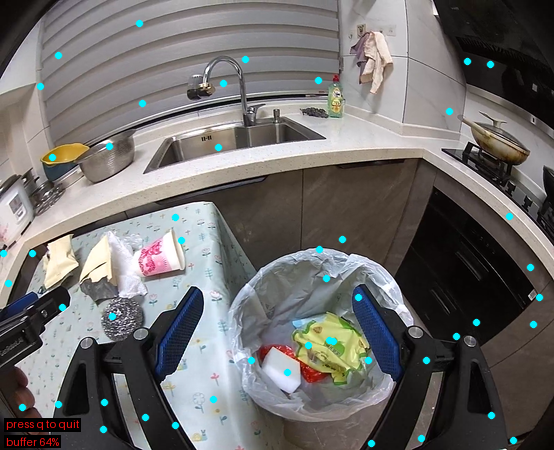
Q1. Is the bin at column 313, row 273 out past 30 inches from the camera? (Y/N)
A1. N

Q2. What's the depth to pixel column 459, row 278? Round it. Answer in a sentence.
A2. Pixel column 459, row 278 lies at roughly 23 inches from the camera.

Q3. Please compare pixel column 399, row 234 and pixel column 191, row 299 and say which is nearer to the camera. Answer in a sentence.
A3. The nearer to the camera, of pixel column 399, row 234 and pixel column 191, row 299, is pixel column 191, row 299.

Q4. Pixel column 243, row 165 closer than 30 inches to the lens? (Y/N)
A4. Y

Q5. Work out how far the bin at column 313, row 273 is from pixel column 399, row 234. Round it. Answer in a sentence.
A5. Taking depth into account, the bin at column 313, row 273 and pixel column 399, row 234 are 30 inches apart.

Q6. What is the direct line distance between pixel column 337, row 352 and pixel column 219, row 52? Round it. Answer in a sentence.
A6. The direct distance between pixel column 337, row 352 and pixel column 219, row 52 works out to 46 inches.

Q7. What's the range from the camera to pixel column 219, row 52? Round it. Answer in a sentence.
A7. From the viewpoint of this photo, pixel column 219, row 52 is 28 inches away.

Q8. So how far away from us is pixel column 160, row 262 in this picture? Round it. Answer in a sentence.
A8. In camera coordinates, pixel column 160, row 262 has a depth of 12 inches.

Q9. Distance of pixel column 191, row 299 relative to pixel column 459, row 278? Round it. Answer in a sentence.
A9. As the crow flies, pixel column 459, row 278 to pixel column 191, row 299 is 36 inches.

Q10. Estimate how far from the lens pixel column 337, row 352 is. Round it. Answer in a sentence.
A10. The distance from the camera to pixel column 337, row 352 is 13 inches.

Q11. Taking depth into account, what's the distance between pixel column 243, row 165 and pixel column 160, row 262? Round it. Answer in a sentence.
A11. Pixel column 243, row 165 and pixel column 160, row 262 are 12 inches apart.

